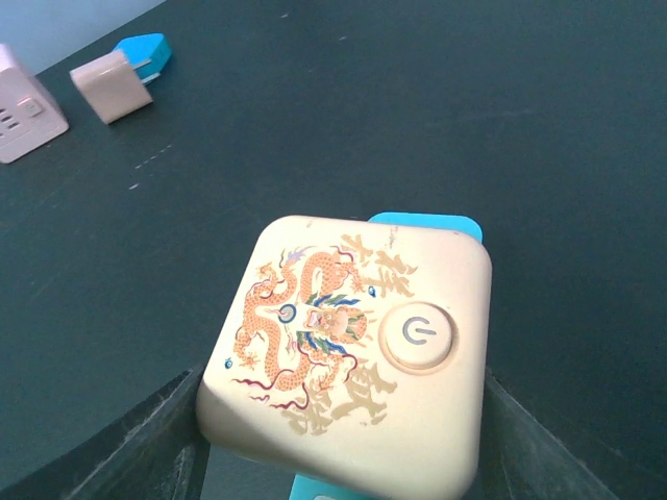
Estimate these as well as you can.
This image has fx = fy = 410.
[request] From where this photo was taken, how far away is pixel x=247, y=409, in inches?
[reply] 3.0
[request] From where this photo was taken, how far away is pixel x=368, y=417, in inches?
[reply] 2.9
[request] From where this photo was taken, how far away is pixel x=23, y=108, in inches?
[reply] 12.4
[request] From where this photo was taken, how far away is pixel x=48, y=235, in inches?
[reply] 10.5
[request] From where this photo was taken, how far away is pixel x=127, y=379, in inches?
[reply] 7.5
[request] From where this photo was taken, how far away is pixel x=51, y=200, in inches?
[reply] 11.3
